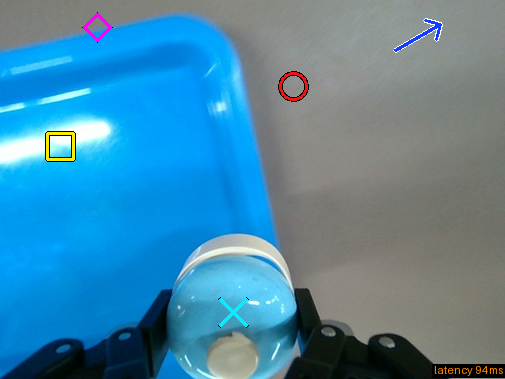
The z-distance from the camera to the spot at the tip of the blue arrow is 21.4 centimeters.
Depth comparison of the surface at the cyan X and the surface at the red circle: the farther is the surface at the red circle.
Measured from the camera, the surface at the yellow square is 22.0 centimeters away.
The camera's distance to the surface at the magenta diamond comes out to 20.6 centimeters.
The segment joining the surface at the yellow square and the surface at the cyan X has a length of 18.6 centimeters.
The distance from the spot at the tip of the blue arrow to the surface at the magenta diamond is 23.9 centimeters.
